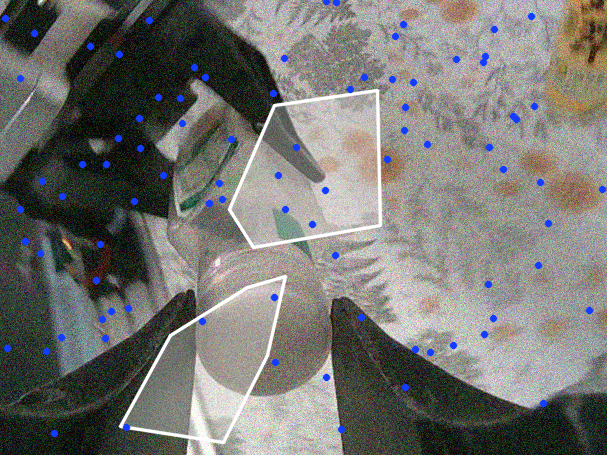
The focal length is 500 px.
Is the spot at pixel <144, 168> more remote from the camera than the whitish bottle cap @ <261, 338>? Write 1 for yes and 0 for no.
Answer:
1
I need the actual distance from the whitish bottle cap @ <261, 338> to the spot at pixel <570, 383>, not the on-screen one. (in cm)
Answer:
33 cm
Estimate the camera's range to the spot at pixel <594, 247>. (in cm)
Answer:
43 cm
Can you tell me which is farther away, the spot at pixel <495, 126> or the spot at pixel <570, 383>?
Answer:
the spot at pixel <495, 126>
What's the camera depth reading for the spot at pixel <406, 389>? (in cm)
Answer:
8 cm
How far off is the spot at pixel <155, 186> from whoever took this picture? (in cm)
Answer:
24 cm
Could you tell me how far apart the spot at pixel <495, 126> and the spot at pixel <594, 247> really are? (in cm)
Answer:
15 cm
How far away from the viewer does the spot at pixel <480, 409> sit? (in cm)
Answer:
7 cm
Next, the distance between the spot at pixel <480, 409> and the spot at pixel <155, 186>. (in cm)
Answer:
20 cm
